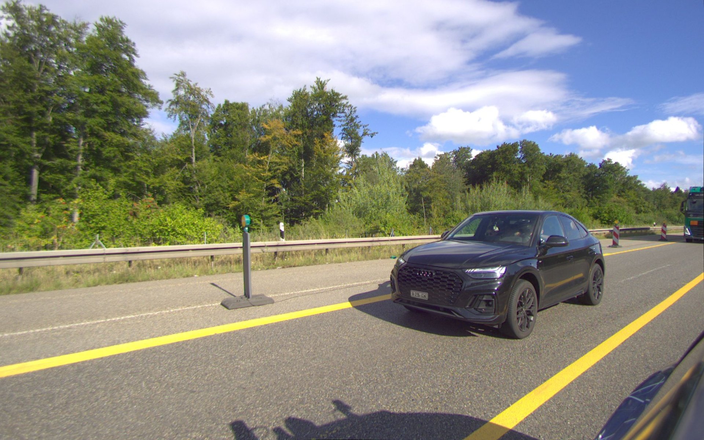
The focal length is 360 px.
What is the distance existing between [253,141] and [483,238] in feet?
237

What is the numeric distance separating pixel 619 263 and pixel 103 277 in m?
14.9

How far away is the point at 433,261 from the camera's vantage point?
4.86 meters

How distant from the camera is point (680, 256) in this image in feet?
47.4

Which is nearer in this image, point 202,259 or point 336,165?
point 202,259

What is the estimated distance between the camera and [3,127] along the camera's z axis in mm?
39219

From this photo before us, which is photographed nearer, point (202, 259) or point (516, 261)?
point (516, 261)

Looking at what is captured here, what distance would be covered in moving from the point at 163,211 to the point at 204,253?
39.3 ft

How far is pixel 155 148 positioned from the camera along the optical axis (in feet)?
114

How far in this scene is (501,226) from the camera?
235 inches

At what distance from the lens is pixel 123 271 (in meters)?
8.45

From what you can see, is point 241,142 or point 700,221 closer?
point 700,221

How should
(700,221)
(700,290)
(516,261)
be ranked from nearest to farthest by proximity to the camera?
(516,261), (700,290), (700,221)

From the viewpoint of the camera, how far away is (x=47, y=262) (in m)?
7.68

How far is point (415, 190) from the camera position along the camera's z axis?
6279cm

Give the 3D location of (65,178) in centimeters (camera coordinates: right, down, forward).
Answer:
(-3177, -404, 4105)

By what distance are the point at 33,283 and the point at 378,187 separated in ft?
106

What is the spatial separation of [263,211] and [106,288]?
36.3 m

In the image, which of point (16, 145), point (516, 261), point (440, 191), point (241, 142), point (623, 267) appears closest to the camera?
point (516, 261)

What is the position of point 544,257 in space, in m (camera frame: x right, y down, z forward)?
(2.63, 0.54, 4.85)

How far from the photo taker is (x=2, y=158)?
4265cm

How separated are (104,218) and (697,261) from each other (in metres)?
23.1

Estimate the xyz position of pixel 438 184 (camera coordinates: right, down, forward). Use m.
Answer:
(17.69, -5.81, 70.62)
